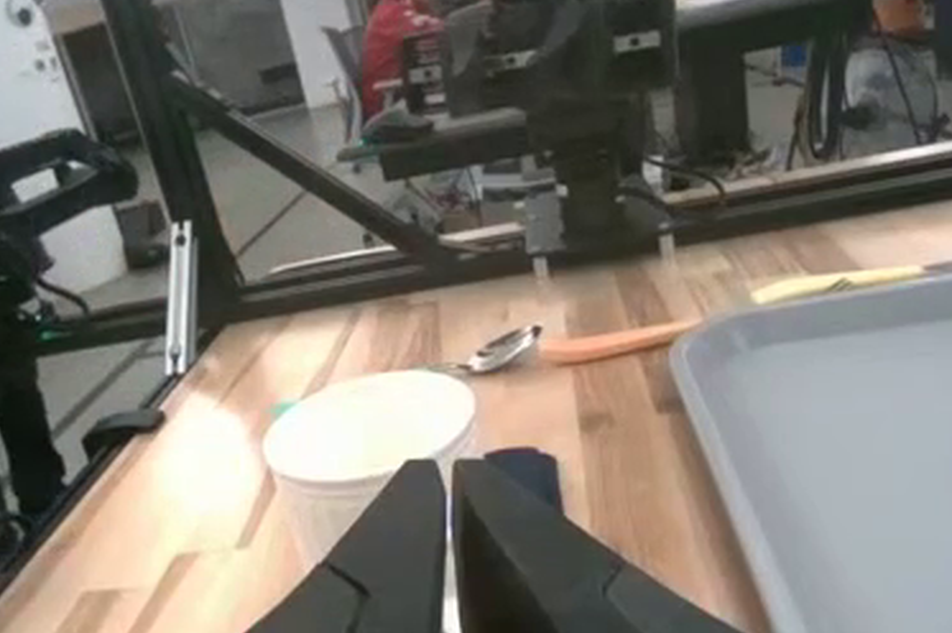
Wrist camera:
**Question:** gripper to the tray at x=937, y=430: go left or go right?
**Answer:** Right.

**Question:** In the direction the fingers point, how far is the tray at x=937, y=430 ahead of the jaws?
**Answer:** 257 mm.

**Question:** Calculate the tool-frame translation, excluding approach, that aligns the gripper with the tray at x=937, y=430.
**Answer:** 261 mm right / 118 mm down.

